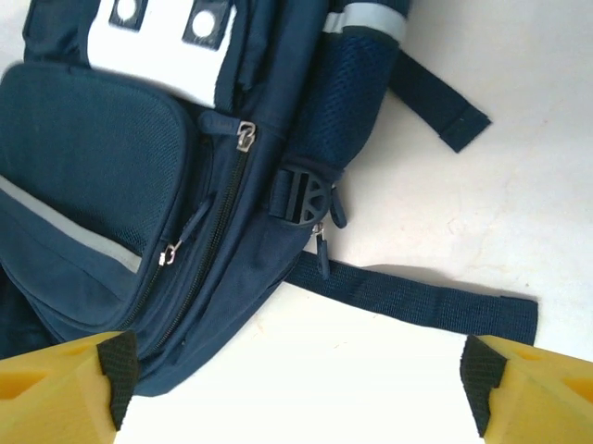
Q: By how much should the gripper move forward to bring its tips level with the loose strap (inches)?
A: 3.8 in
Q: By how much should the gripper move forward to bring its tips level with the black buckle (inches)?
A: 4.2 in
Q: The gripper must shift which way to line up with the loose strap, left or right?
A: right
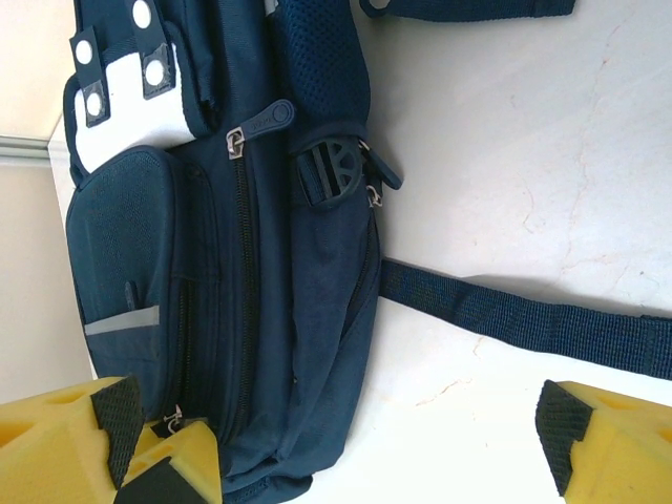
Q: By how much should the gripper move forward to bring its tips level with the dark webbing strap at (525, 318) (inches)?
A: 3.6 in
Q: The gripper must shift which way to line up with the dark webbing strap at (525, 318), left or right?
A: right
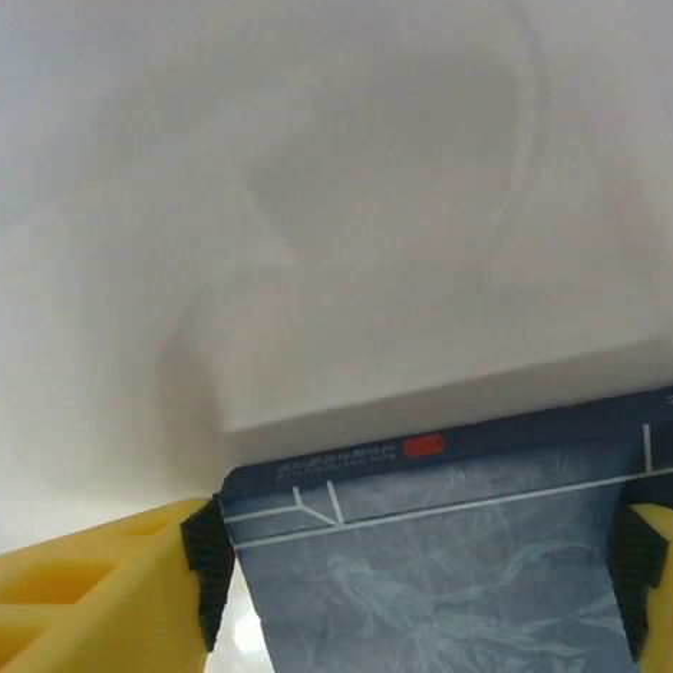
Q: The gripper must shift which way to line up with the book at (505, 474), left or right?
A: right
